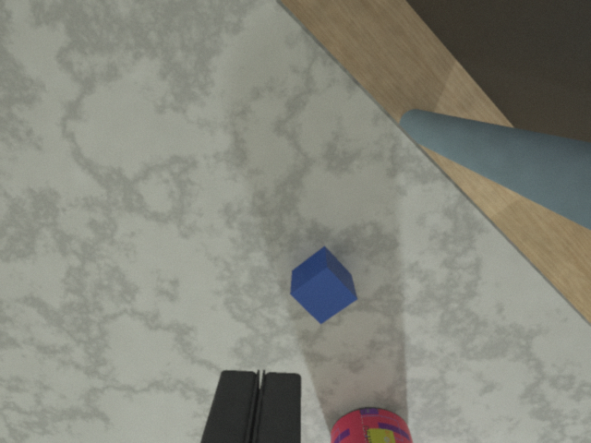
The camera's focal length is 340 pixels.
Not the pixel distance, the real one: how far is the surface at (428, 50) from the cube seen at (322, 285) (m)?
About 1.011 m.
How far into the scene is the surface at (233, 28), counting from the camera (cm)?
About 18.2 cm.
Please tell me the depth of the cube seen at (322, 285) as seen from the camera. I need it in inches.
About 8.1 in.
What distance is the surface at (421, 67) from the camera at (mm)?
About 999 mm.
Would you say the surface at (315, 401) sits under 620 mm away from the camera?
Yes.
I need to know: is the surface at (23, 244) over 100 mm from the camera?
Yes.
